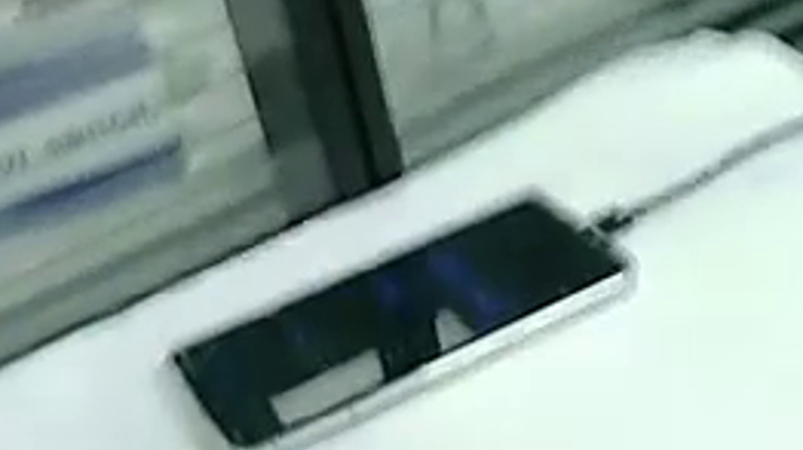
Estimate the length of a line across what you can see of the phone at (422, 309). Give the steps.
True size: about 16.4 cm
Edge pixels: (199, 409), (600, 231)
Size in the image = sqrt((600 - 199)^2 + (409 - 231)^2) = 439 px
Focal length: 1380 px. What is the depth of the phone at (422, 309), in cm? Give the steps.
Distance = focal length * true size / size in the image = 1380 * 16.4 / 439 = 51.6 cm
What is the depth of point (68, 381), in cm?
53.9
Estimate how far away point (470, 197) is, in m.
0.572
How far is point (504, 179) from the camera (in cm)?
57.7
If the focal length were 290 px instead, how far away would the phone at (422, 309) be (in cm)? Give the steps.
Distance = focal length * true size / size in the image = 290 * 16.4 / 439 = 10.8 cm
